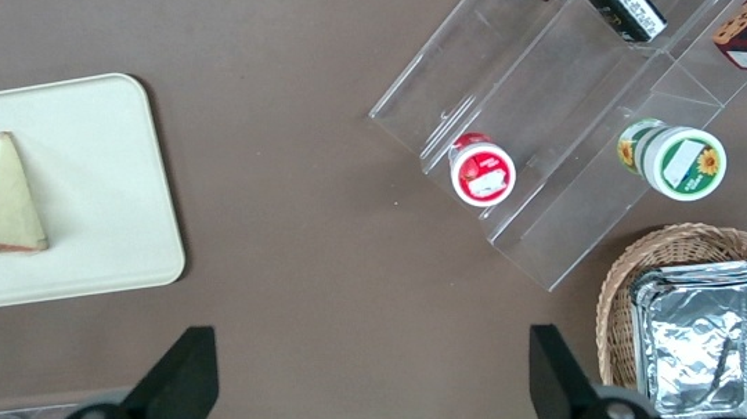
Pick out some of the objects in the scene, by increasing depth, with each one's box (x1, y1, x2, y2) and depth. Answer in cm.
- white green plastic container: [618, 119, 728, 202]; 39.0 cm
- white red plastic cup: [450, 133, 516, 207]; 41.2 cm

